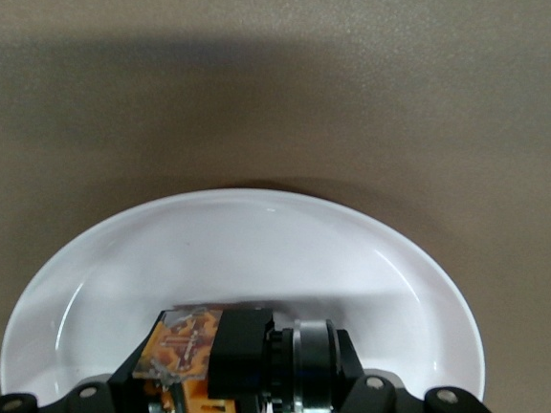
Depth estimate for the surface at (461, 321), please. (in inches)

approx. 5.5 in

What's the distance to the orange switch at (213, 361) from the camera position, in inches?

approx. 4.5 in

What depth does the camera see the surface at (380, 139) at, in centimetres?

approx. 12.6 cm

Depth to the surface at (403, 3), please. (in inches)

approx. 4.4 in

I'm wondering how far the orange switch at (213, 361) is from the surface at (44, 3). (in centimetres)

approx. 12.0 cm

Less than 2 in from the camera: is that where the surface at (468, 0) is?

no

